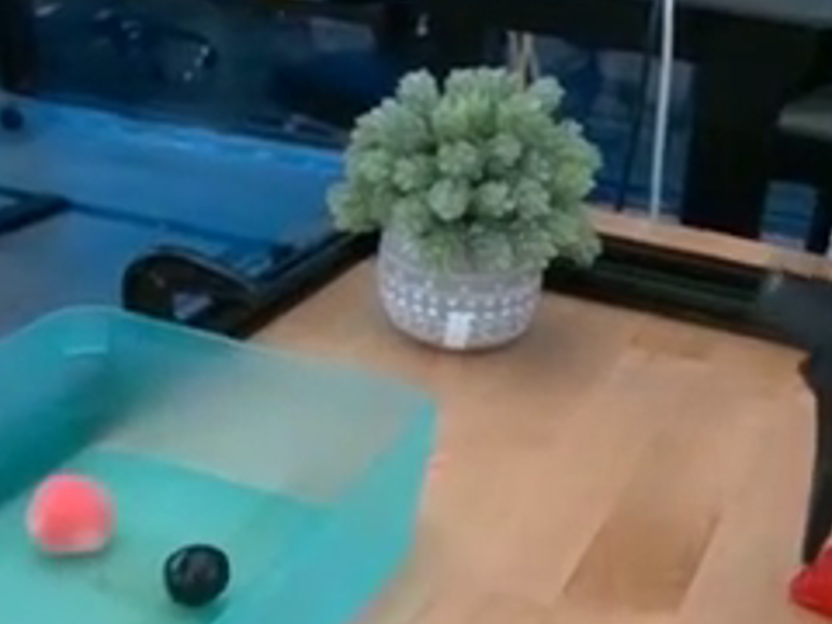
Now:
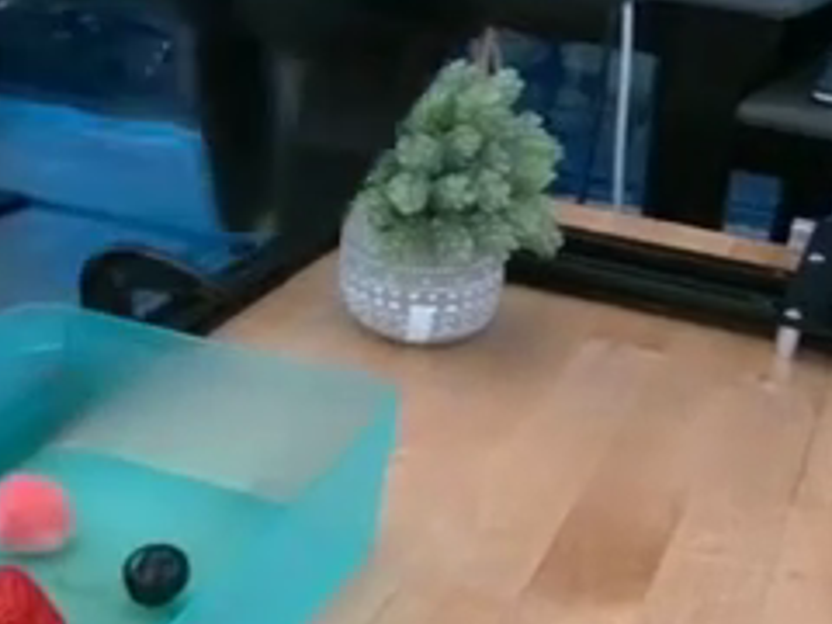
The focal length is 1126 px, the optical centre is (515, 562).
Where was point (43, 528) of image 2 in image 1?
[85, 528]
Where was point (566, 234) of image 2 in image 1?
[604, 242]
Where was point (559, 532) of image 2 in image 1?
[595, 539]
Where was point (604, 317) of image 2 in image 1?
[641, 325]
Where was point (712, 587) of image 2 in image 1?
[748, 597]
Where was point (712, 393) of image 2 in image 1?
[749, 403]
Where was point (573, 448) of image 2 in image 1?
[609, 456]
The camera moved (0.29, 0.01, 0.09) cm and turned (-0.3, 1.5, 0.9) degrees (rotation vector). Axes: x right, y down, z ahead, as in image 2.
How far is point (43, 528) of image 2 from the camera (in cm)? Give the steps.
In image 1: (85, 528)
Lens distortion: small
With the camera's turn undone = (85, 528) rotated by (0.3, -1.5, -0.9) degrees = (50, 529)
Disparity in x = 50 - 43 = 7 px, too small to triangulate
Estimated depth ≈ 44.7 cm
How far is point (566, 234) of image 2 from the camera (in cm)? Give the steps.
In image 1: (604, 242)
Lens distortion: small
With the camera's turn undone = (604, 242) rotated by (0.3, -1.5, -0.9) degrees = (569, 235)
Disparity in x = 569 - 566 = 3 px, too small to triangulate
Estimated depth ≈ 78.7 cm
